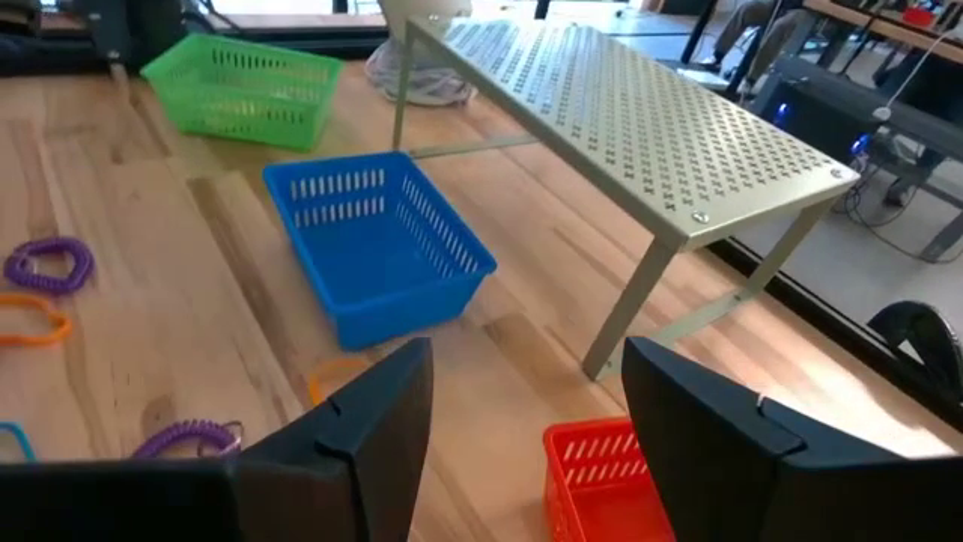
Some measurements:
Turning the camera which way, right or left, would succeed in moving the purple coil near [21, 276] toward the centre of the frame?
left
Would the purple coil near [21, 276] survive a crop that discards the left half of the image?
no
